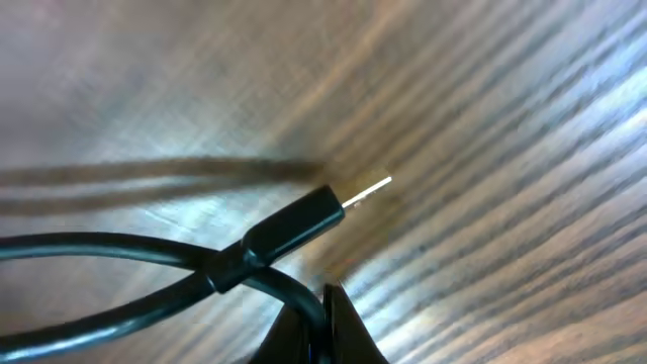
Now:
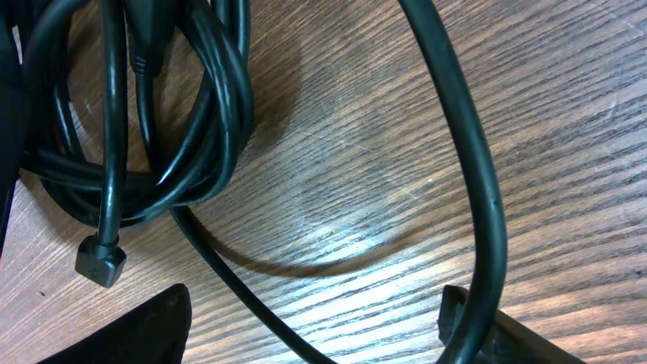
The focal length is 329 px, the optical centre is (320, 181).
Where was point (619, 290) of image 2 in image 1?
[413, 270]
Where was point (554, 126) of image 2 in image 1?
[284, 128]
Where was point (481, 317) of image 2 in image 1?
on the gripper
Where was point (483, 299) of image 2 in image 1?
on the gripper
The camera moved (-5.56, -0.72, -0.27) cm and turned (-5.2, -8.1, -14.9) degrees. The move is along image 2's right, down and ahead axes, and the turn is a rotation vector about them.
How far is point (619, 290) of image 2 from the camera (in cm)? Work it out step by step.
Same point in image 1: (413, 270)
Lens distortion: small
Corrected for the turn = (413, 270) rotated by (5.2, 8.1, 14.9) degrees = (439, 270)
Shift in x = 439 - 619 = -180 px
Pixels from centre = 439 - 320 = 119 px
Depth = (focal length * move right - pixels from centre * move ahead) / shift = (329 * (-5.56) - 119 * (-0.27)) / (-180) = (-1829.24 - (-32.13)) / (-180) = -1797.11 / (-180) = 10.0 cm
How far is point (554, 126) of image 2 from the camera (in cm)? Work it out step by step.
Same point in image 1: (284, 128)
Lens distortion: small
Corrected for the turn = (284, 128) rotated by (5.2, 8.1, 14.9) degrees = (349, 96)
Shift in x = 349 - 554 = -205 px
Pixels from centre = 349 - 320 = 29 px
Depth = (focal length * move right - pixels from centre * move ahead) / shift = (329 * (-5.56) - 29 * (-0.27)) / (-205) = (-1829.24 - (-7.83)) / (-205) = -1821.41 / (-205) = 8.9 cm
